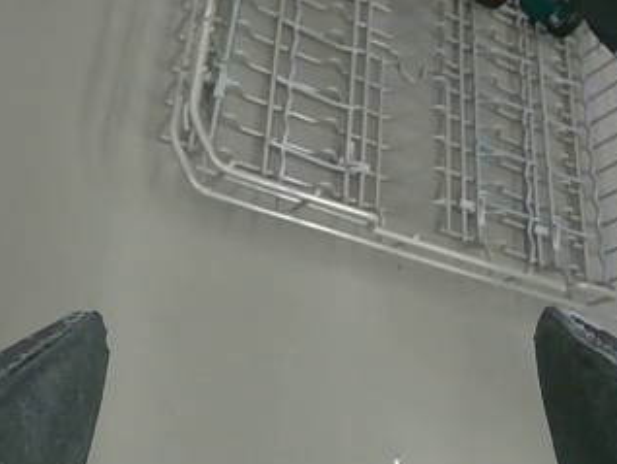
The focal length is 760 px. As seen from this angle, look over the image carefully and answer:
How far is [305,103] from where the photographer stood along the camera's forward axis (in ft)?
1.983

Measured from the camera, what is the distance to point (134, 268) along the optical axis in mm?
496

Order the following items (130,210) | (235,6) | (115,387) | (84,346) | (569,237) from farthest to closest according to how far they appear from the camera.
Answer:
(569,237), (235,6), (130,210), (115,387), (84,346)

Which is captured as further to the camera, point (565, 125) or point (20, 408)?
point (565, 125)

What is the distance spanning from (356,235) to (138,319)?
0.185 m

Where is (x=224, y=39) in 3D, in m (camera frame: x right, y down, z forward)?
(-0.065, -0.147, 0.582)

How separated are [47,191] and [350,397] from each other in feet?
0.818

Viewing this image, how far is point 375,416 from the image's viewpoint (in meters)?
0.545

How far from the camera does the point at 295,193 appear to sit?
47.5 centimetres

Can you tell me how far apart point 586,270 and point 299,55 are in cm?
33.2

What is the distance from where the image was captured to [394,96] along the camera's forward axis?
0.657 metres

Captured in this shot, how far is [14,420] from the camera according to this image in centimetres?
10.7

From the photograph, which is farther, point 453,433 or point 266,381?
point 453,433

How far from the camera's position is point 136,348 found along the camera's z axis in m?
0.479

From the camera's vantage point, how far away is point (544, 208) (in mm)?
698

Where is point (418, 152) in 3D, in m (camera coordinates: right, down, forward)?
(0.093, -0.068, 0.647)

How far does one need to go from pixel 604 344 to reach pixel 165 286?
408 millimetres

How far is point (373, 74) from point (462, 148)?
0.103m

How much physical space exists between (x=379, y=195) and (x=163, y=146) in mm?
178

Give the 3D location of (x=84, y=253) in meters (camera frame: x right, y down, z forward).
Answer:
(-0.142, 0.014, 0.482)

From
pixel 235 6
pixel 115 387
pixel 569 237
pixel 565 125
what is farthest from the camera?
pixel 565 125

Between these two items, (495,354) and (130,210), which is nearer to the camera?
(130,210)

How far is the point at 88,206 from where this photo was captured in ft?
1.620
